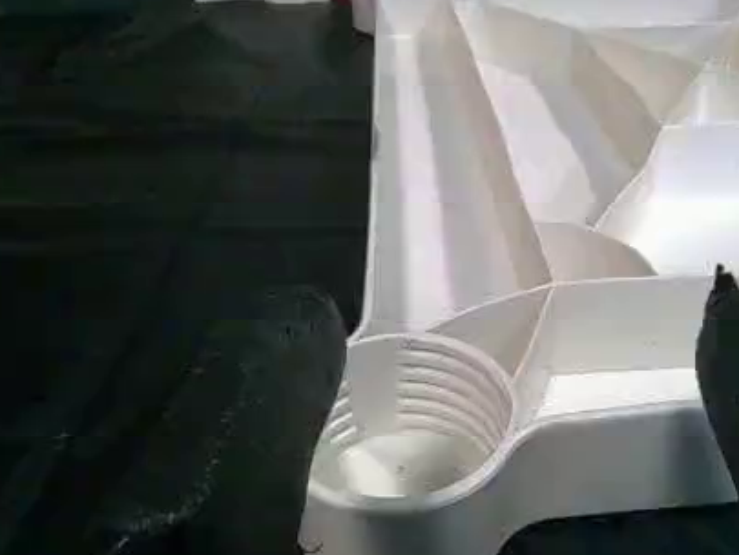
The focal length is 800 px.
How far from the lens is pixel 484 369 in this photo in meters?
0.19

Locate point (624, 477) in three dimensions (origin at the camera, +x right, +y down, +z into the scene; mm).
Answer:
(58, 46, 180)

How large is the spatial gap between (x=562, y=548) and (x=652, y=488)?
0.03m

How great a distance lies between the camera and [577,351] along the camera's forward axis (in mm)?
219

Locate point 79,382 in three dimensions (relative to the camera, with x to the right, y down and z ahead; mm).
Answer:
(-85, 31, 253)

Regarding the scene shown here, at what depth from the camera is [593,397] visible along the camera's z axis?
218 millimetres

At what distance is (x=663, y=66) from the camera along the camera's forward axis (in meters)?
0.37

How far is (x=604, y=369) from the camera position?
0.736 ft

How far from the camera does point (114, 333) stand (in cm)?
27.3

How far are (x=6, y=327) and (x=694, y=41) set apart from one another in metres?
0.35

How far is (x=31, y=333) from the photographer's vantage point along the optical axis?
10.90 inches

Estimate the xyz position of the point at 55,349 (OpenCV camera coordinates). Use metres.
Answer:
(-0.098, 0.022, 0.268)

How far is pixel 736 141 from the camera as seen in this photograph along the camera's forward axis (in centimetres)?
29.6

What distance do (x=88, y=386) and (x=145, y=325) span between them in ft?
0.10

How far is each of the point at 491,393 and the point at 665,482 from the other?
0.148ft

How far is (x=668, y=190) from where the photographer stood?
30.4 centimetres
